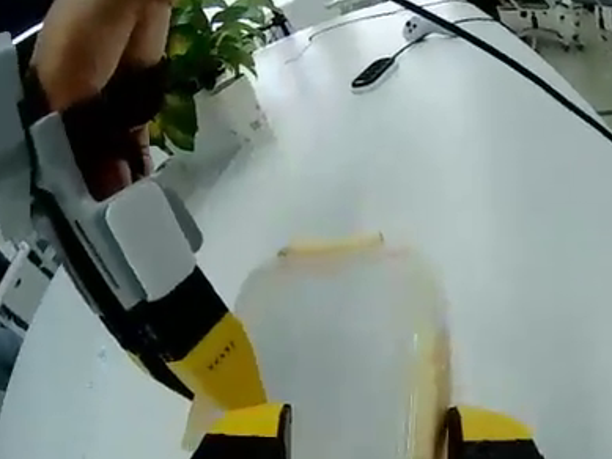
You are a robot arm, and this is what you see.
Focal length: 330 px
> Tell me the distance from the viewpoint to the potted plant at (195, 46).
409 mm.
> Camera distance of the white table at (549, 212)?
201 mm.
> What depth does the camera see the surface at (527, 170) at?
239 mm.
